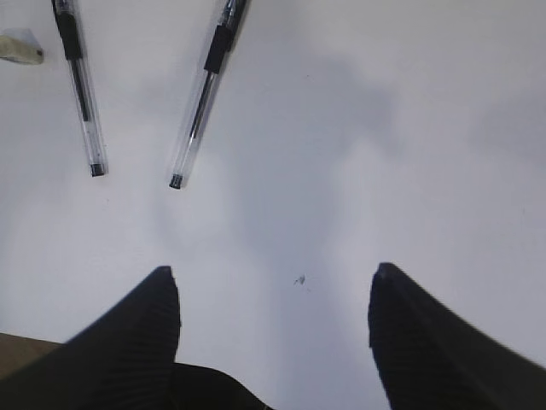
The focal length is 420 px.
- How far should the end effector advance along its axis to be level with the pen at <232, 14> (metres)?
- about 0.196 m
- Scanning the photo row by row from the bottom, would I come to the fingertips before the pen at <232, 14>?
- yes
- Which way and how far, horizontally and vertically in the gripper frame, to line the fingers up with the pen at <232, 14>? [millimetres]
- left by 21 mm, up by 63 mm
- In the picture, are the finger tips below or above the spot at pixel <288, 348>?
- above
